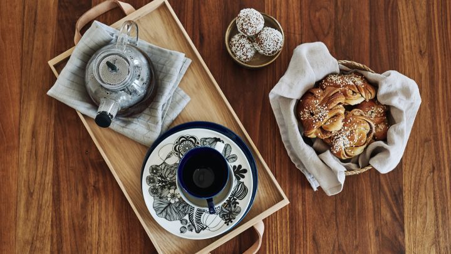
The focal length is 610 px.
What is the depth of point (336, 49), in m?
1.17
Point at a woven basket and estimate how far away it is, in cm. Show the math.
Position in the image: (361, 68)
Endpoints: (353, 61), (358, 173)
Size in the image = sqrt((358 - 353)**2 + (173 - 61)**2) = 112 px
Physical size ~ 20.0 cm
Depth = focal length * physical size / size in the image = 610 * 20.0 / 112 = 108.9 cm
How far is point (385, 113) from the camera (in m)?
1.10
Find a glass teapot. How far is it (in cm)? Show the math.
Position in the image: (121, 77)
Endpoints: (108, 126), (131, 21)
Size in the image = sqrt((131 - 108)**2 + (126 - 21)**2) = 107 px
Physical size ~ 17.3 cm
Depth = focal length * physical size / size in the image = 610 * 17.3 / 107 = 98.6 cm
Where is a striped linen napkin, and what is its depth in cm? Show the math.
Position in the image: (150, 115)
Endpoints: (64, 66), (186, 104)
Size in the image = sqrt((186 - 64)**2 + (104 - 66)**2) = 128 px
Physical size ~ 22.1 cm
Depth = focal length * physical size / size in the image = 610 * 22.1 / 128 = 105.3 cm
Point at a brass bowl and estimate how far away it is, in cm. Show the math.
Position in the image: (257, 56)
Endpoints: (228, 52), (284, 34)
Size in the image = sqrt((284 - 228)**2 + (52 - 34)**2) = 59 px
Physical size ~ 10.8 cm
Depth = focal length * physical size / size in the image = 610 * 10.8 / 59 = 111.7 cm
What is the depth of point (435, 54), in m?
1.18
